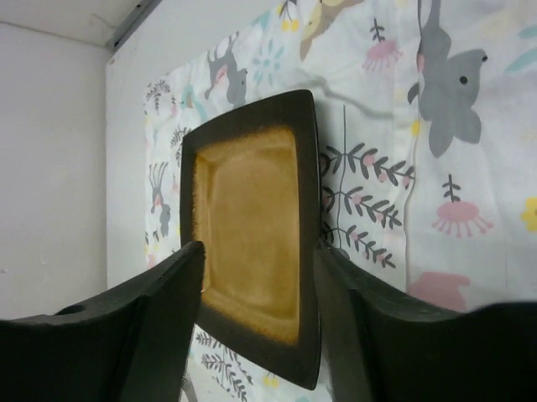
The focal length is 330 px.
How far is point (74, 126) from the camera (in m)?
0.678
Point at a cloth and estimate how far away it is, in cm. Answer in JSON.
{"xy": [422, 88], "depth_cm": 16.6}
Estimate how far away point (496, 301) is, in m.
0.146
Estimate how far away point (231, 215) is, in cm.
30.2
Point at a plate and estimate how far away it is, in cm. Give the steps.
Position in the image: (250, 182)
Edges: (250, 104), (250, 360)
Apparent span = 360 − 104 = 256 px
Physical span ≈ 19.7 cm
Depth = focal length × physical span ÷ apparent span = 330 × 19.7 ÷ 256 = 25.4 cm
